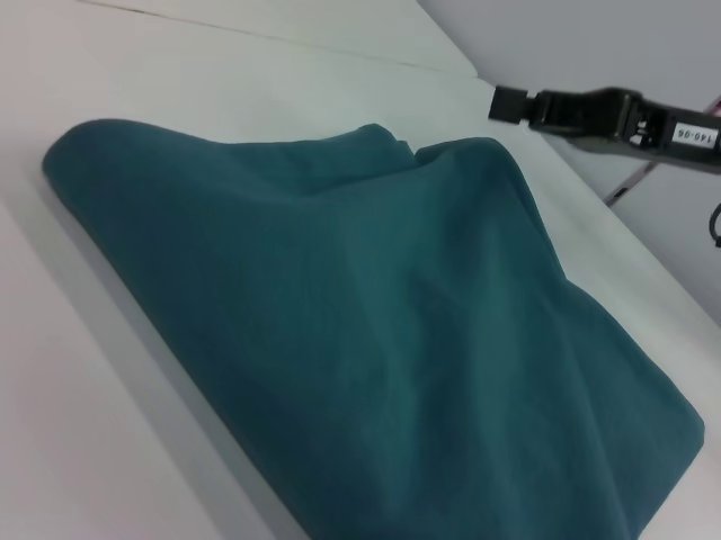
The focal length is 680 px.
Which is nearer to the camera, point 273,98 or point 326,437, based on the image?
point 326,437

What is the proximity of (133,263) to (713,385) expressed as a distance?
481 mm

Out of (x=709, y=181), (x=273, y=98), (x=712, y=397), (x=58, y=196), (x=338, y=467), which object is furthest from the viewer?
(x=709, y=181)

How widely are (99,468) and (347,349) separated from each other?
0.283ft

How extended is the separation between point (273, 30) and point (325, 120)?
9.0 centimetres

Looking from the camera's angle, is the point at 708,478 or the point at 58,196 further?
the point at 708,478

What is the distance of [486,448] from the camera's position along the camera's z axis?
0.801 feet

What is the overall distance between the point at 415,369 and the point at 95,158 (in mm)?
138

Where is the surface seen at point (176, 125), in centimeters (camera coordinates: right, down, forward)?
(-8.3, -7.1, 32.6)

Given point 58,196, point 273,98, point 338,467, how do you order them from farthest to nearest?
point 273,98 → point 58,196 → point 338,467

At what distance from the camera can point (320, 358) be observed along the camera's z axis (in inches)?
8.91

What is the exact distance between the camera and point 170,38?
378 mm

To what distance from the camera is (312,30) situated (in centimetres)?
52.0

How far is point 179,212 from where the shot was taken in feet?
0.769

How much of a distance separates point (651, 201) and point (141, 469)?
2.088 ft

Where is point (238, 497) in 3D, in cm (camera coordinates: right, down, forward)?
(-3.5, 6.8, 21.0)

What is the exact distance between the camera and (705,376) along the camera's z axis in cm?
54.6

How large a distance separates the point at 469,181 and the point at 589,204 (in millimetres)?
341

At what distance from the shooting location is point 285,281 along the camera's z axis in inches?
9.36

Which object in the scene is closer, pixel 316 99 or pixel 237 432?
pixel 237 432

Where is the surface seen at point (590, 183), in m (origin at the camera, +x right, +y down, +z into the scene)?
(0.251, -0.096, 0.731)

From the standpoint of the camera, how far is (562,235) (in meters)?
0.562

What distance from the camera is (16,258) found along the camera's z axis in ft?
0.723
